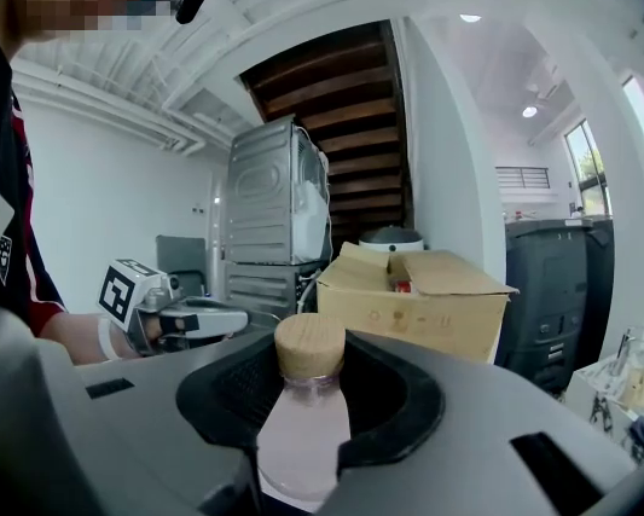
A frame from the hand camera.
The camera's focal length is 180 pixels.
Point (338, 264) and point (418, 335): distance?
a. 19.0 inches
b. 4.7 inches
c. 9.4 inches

a

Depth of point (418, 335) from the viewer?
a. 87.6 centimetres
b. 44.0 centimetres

b

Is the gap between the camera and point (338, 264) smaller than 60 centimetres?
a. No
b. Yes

a

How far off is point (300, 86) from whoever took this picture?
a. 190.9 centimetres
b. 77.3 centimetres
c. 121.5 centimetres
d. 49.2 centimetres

c

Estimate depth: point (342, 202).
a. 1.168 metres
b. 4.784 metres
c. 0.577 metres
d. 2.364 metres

d

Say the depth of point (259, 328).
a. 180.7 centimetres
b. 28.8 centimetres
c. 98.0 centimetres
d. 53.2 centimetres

c

